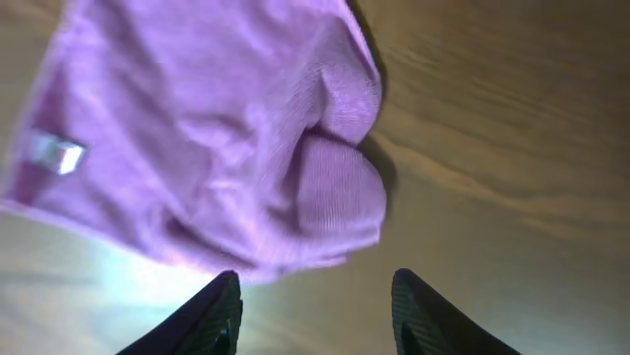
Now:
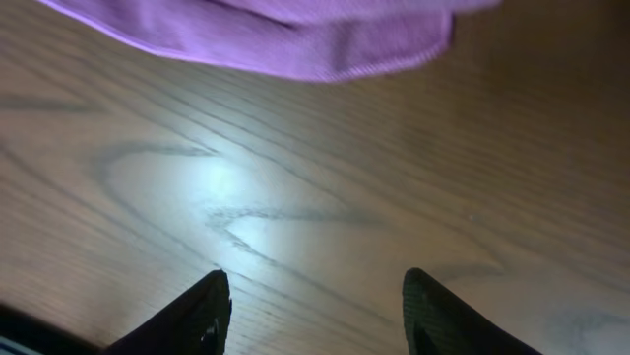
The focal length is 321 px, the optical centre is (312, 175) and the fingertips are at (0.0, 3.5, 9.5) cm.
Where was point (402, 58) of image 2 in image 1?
[326, 260]
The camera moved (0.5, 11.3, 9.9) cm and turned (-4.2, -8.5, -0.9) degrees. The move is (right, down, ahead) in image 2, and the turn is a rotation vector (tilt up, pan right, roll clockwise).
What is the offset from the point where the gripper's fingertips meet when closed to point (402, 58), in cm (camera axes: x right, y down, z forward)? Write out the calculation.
In image 1: (326, 260)
Lens distortion: small
Corrected for the turn = (326, 260) rotated by (4.2, 8.5, 0.9) degrees = (373, 237)
Disparity in y = 237 - 58 = 179 px
Pixels from centre = 237 - 175 = 62 px
Depth = (focal length * move down - pixels from centre * move ahead) / disparity = (321 * 11.3 - 62 * 9.9) / 179 = (3627.3 - 613.8) / 179 = 3013.5 / 179 = 16.8 cm
Right of the camera = (x - centre x) * depth / focal length = (402 - 312) * 16.8 / 321 = 4.7 cm
Down from the camera = (y - centre y) * depth / focal length = (58 - 175) * 16.8 / 321 = -6.1 cm
From the fingertips = (right, down, depth) - fingertips = (4.7, -6.1, 16.8) - (0.0, 3.5, 9.5) = (4.7, -9.6, 7.3) cm
Would closing now pinch that exact spot? no
